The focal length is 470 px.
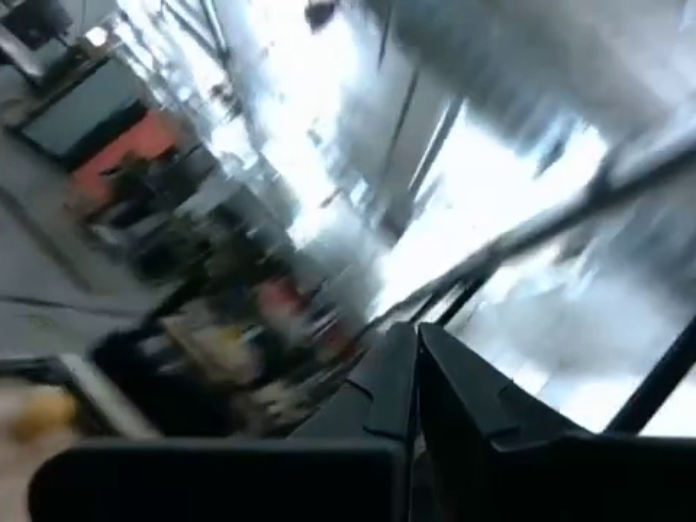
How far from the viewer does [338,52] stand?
3653 mm

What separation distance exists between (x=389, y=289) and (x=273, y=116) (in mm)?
2064

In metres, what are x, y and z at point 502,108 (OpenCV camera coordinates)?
(0.859, -0.849, 2.564)

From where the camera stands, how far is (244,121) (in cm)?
491.4

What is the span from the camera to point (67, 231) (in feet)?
15.101

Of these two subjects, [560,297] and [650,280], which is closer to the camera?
[650,280]

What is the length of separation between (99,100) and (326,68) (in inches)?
94.00

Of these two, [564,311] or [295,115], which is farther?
[295,115]

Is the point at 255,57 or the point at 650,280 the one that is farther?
the point at 255,57

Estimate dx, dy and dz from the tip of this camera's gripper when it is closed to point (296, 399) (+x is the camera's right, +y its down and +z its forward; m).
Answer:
(-0.239, 0.587, 1.959)

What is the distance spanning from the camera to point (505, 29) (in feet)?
7.204

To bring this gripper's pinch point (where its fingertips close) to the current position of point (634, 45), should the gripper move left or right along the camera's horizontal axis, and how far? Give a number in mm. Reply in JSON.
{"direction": "right", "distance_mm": 1102}

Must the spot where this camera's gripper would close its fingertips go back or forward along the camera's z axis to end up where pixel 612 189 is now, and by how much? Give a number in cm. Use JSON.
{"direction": "forward", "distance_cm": 171.5}

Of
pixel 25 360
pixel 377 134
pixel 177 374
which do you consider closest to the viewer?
pixel 25 360

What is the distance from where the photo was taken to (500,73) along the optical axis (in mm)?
2402

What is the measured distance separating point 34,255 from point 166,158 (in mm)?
1558

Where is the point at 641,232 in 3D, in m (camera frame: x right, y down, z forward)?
(1.658, -0.159, 2.542)

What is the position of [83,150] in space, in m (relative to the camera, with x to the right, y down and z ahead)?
(-2.613, -1.097, 4.800)

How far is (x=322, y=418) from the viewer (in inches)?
2.52

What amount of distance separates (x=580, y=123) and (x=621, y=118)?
215 mm

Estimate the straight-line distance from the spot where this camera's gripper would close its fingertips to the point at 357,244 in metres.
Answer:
4.579

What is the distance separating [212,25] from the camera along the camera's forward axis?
4667mm

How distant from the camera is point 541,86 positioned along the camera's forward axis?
2251mm

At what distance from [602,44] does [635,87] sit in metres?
0.227

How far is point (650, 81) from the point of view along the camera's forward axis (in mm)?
1809

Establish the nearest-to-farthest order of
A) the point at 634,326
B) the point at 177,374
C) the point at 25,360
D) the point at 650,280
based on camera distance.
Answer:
the point at 25,360 → the point at 177,374 → the point at 650,280 → the point at 634,326

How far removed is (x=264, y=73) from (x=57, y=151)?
215.8 cm
